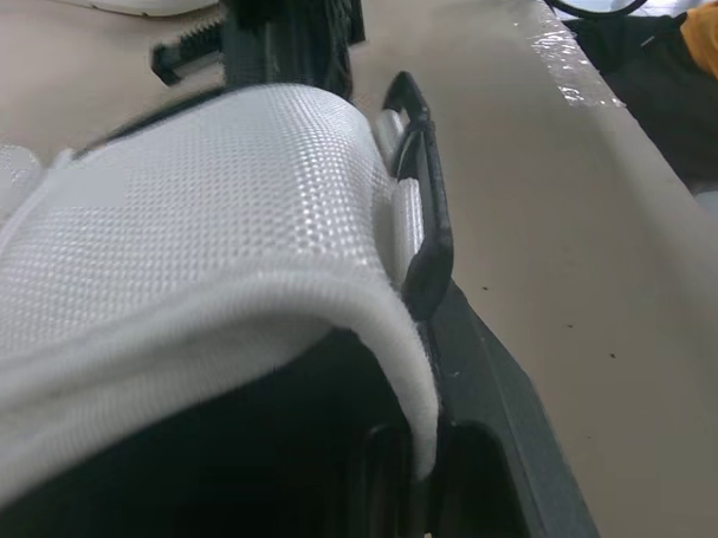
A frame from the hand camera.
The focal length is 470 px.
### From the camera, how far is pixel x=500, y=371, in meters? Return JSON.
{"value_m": 0.063}

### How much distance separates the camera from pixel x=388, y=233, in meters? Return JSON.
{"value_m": 0.067}

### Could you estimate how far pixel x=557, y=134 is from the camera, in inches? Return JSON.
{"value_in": 7.7}

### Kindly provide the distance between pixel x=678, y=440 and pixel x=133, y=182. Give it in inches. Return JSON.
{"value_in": 5.0}

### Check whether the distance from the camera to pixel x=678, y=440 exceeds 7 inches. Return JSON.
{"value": false}

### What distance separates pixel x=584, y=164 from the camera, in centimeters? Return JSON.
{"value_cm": 18.1}

